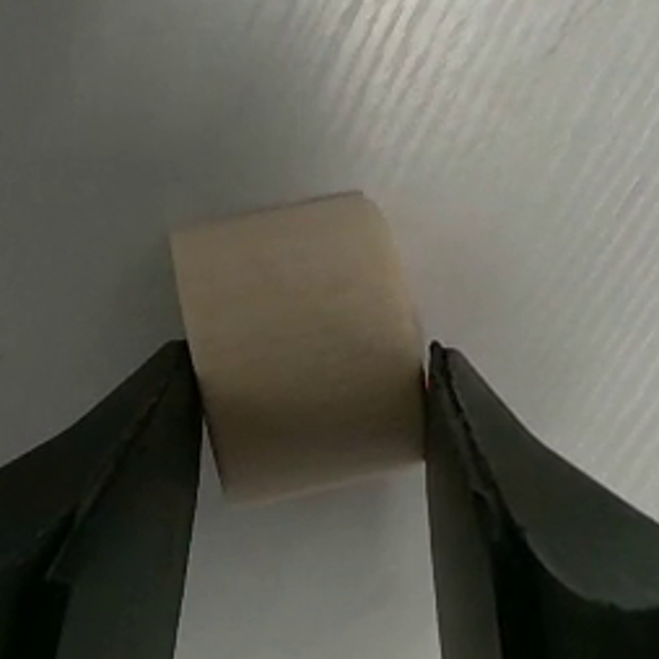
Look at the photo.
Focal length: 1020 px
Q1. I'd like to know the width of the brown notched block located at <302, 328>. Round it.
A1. Somewhere near 3 centimetres.

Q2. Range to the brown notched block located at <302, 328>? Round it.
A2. About 13 centimetres from the camera.

